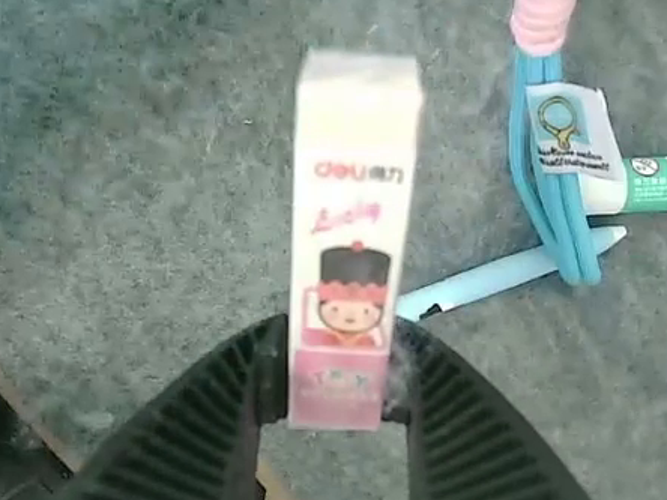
**Question:** Please tell me whether the pink box at (352, 231) or the small tag at (573, 134) is farther from the camera.
**Answer:** I'd go with the small tag.

**Question:** How far is the light blue pen at (497, 281) from me, looking through this camera?
**Answer:** 240 mm, roughly.

**Question:** From the camera, how far is the point at (209, 146)?
**Answer:** Maybe 238 mm.

**Question:** How far from the camera would you say the point at (208, 123) is?
**Answer:** Estimated at 237 mm.

**Question:** When you look at this picture and think about how far things are from the camera, which would you say is nearer, the point at (87, 129) or the point at (398, 171)?
**Answer:** The point at (398, 171) is closer to the camera.

**Question:** If I'm looking through this camera, how far away is the point at (634, 86)?
**Answer:** Roughly 235 mm.

